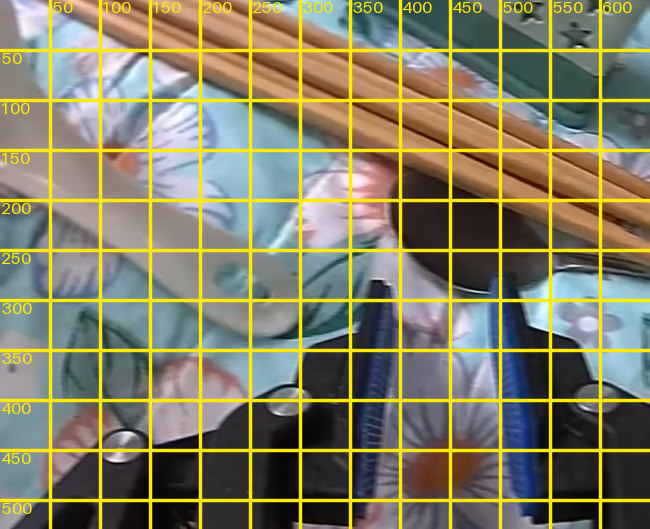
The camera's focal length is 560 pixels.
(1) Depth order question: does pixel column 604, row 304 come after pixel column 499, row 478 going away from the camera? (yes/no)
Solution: yes
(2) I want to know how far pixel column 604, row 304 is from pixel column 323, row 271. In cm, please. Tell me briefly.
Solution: ~7.9 cm
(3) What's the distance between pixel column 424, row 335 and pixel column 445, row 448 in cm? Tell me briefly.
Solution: Approximately 2.9 cm.
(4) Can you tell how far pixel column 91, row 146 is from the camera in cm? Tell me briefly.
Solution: Somewhere near 13.2 cm.
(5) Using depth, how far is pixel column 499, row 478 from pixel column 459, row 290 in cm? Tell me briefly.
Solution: ~5.0 cm
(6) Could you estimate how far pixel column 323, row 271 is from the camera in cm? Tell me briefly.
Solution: About 13.9 cm.
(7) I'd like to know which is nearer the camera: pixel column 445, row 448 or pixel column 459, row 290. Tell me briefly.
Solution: The closer one is pixel column 445, row 448.
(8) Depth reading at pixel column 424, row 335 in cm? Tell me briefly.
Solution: It's about 13.4 cm away.
